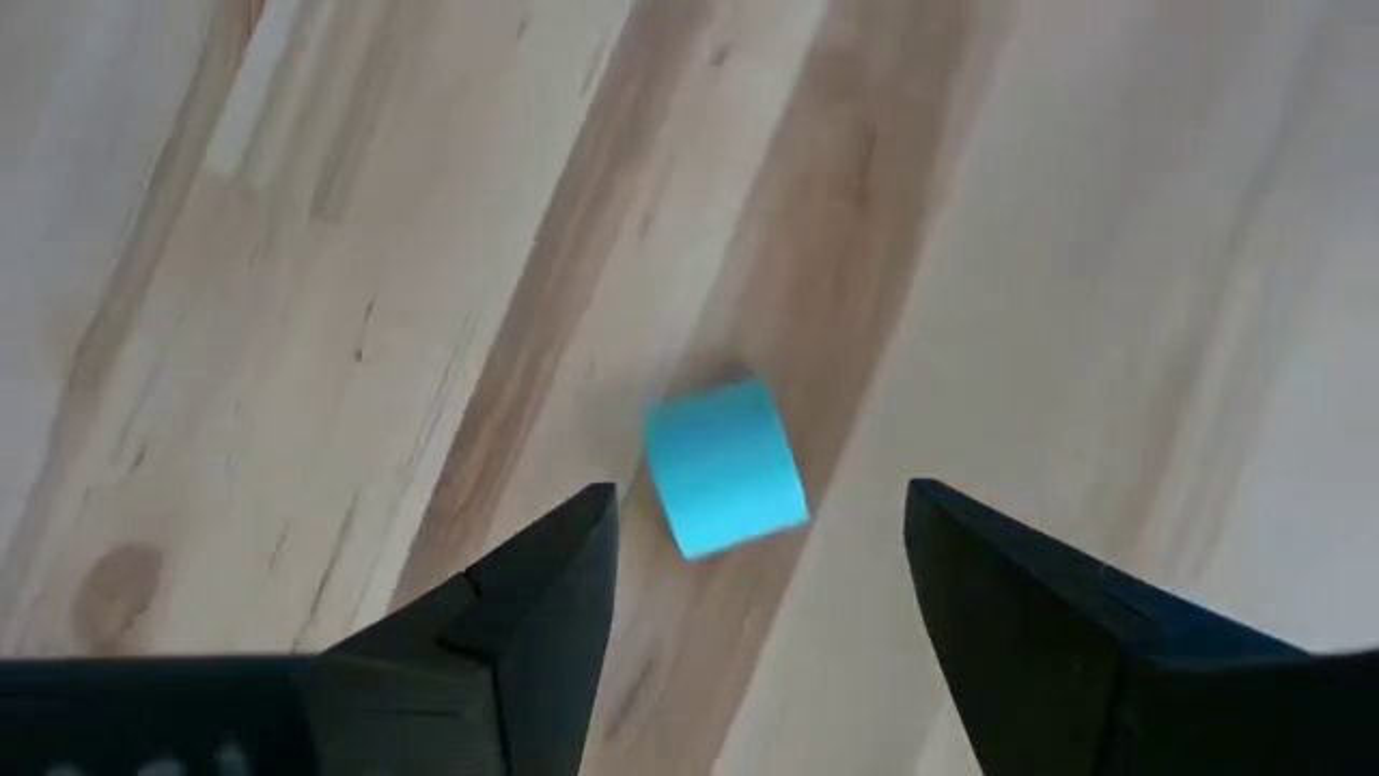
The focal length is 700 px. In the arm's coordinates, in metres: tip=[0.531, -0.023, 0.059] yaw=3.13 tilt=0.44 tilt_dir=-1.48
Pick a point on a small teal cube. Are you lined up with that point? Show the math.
Small teal cube: pixel (725, 468)
Spot straight below the gripper: (761, 491)
Error right in the picture ~ -0.008 m
Error up in the picture ~ 0.005 m
Picture right, in the arm's axes = (cos(yaw), sin(yaw)) = (cos(3.13), sin(3.13)) = (-1.000, 0.012)
Picture up, in the arm's axes = (-sin(yaw), cos(yaw)) = (-0.012, -1.000)
Move = error right * picture right + error up * picture up = -0.008 * (-1.000, 0.012) + 0.005 * (-0.012, -1.000) = (0.008, -0.005) m
Goal = tip + move = (0.531, -0.023) + (0.008, -0.005) = (0.539, -0.028) m
Distance to move = sqrt(0.008**2 + (-0.005)**2) = 0.009 m
Lined up (within 0.02 m)? 0.009 < 0.02, so yes
